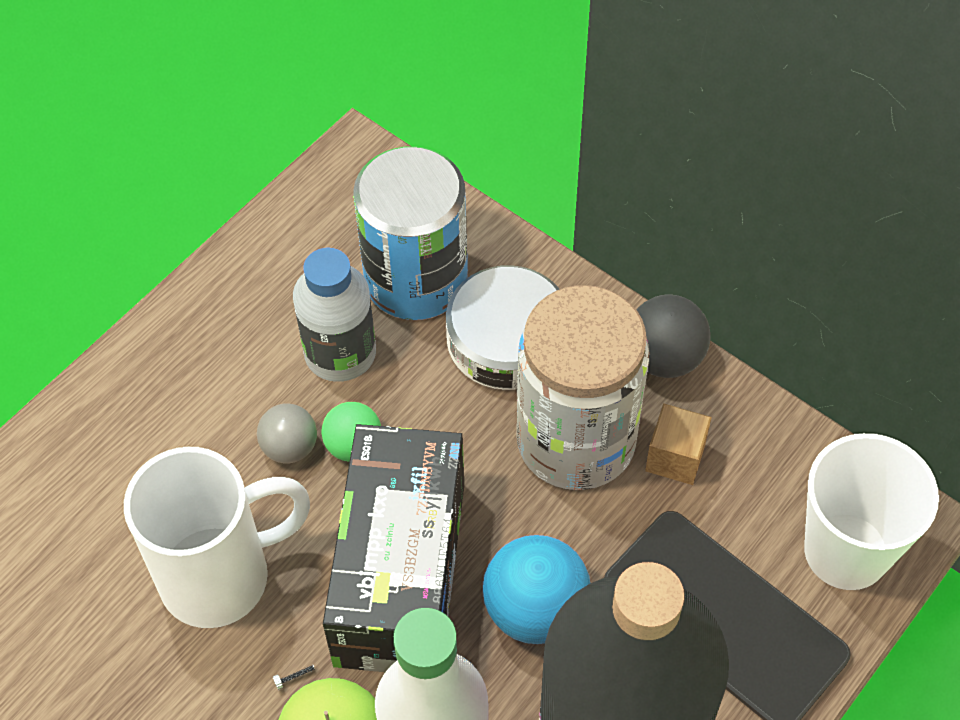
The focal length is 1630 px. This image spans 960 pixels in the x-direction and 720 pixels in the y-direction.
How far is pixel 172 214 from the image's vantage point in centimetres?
206.4

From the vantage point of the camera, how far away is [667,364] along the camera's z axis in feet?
3.57

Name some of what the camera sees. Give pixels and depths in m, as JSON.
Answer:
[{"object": "ball", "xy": [344, 427], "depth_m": 1.063}, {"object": "box", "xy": [392, 540], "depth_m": 0.983}]

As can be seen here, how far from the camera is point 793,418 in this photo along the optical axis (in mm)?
1107

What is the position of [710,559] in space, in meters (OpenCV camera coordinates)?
(0.148, 0.128, 1.045)

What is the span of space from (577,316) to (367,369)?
0.20m

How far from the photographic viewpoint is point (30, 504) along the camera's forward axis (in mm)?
1079

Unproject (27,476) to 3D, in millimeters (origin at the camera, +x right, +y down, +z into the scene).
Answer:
(-302, 78, 1090)

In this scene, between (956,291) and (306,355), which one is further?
(956,291)

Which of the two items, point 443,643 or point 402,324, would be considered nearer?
point 443,643

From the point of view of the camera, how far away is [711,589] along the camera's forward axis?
3.393ft

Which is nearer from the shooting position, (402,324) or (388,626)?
(388,626)

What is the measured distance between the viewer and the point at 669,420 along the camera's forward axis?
1063 millimetres

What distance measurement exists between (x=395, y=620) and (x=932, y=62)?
65.0cm

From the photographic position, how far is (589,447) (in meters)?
1.02

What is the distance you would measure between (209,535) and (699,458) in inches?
12.69

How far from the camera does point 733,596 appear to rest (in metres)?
1.03

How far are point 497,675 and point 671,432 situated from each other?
0.19 metres
